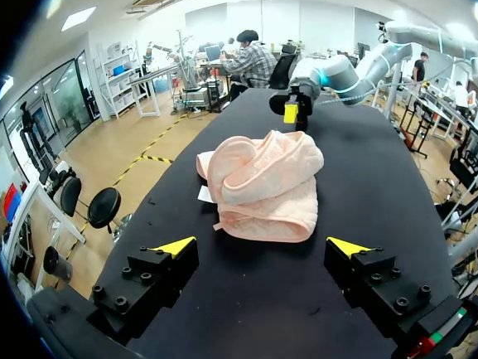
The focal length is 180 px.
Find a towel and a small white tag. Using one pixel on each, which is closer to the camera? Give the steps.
Towel: at (262, 183), depth ~ 23.9 cm
Small white tag: at (205, 196), depth ~ 31.4 cm
Compare the depths: 23.9 < 31.4
Closer: towel
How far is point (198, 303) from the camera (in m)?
0.19
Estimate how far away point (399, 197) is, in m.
0.30
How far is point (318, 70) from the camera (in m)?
0.45
